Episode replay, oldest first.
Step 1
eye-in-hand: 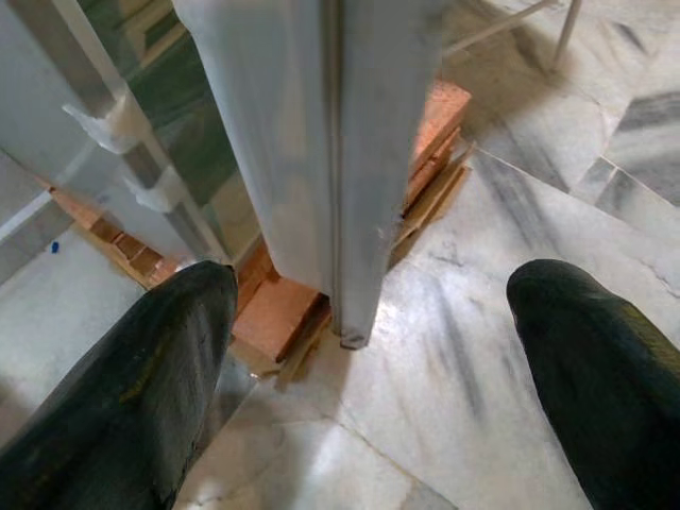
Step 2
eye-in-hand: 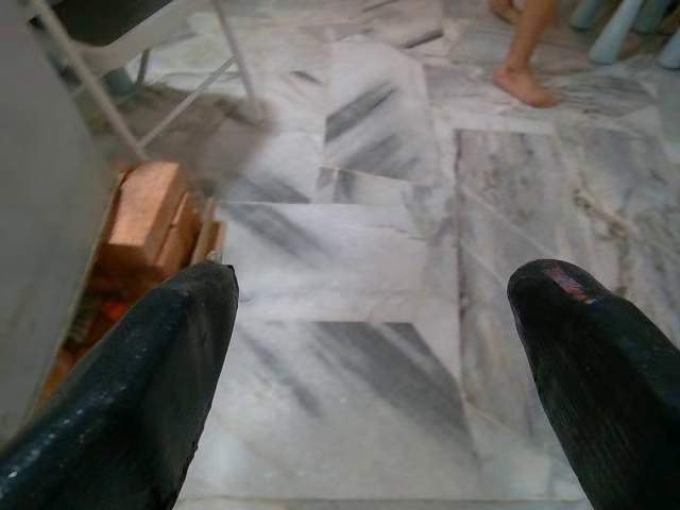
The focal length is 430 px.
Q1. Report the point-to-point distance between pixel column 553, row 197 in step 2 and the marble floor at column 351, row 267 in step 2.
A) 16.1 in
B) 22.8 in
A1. B) 22.8 in

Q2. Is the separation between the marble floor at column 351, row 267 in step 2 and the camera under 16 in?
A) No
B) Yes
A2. A) No

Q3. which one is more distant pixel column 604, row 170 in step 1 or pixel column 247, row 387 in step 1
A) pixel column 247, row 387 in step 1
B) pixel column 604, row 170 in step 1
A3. B) pixel column 604, row 170 in step 1

